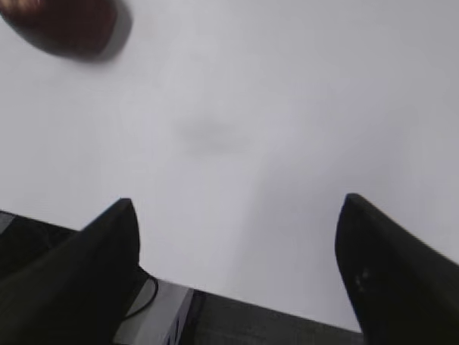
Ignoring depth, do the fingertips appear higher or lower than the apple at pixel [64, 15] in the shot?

Lower.

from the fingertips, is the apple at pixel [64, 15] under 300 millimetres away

Yes.

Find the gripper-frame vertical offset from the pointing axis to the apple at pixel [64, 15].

Up 51 millimetres.

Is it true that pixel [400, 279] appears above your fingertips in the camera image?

No.

